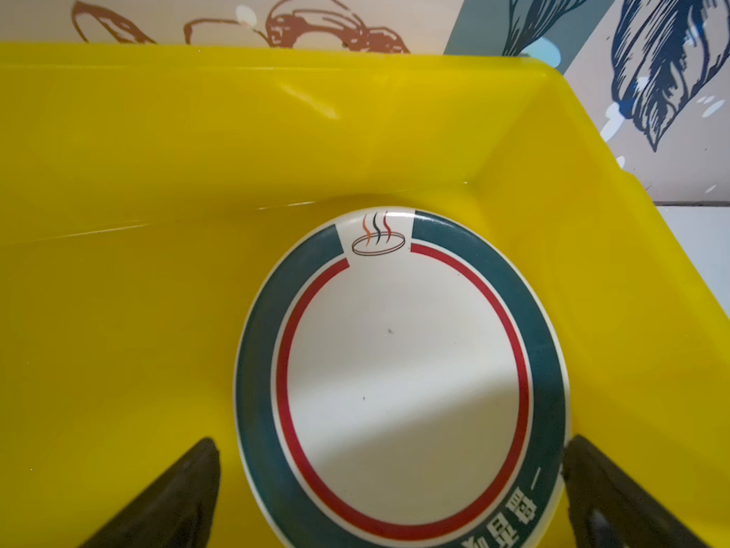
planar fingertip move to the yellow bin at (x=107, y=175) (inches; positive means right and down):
[-4.9, -1.8]
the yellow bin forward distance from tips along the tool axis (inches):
3.7
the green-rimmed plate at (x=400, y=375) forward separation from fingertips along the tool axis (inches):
3.0
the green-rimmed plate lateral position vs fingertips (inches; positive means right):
+0.3
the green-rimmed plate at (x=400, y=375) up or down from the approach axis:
down
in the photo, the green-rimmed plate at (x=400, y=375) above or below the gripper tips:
above
